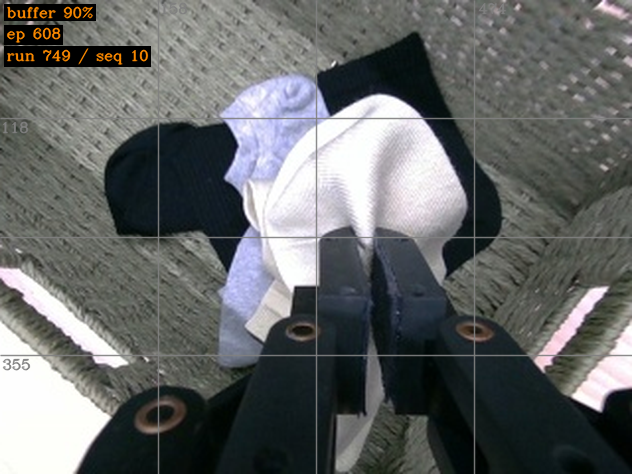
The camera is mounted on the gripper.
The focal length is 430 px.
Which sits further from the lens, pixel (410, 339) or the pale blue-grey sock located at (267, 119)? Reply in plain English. The pale blue-grey sock located at (267, 119) is farther.
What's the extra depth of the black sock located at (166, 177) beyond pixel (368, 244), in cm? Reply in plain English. 16.8 cm.
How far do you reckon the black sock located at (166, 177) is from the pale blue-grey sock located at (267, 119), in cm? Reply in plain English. Roughly 7.7 cm.
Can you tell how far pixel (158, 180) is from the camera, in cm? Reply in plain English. Approximately 28.2 cm.
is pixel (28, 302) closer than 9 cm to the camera nope
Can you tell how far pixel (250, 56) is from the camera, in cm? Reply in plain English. 29.6 cm from the camera.
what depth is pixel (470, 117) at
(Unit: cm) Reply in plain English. Depth: 28.0 cm.
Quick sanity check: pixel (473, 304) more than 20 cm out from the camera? yep
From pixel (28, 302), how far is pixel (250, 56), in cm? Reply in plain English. Looks like 20.4 cm.
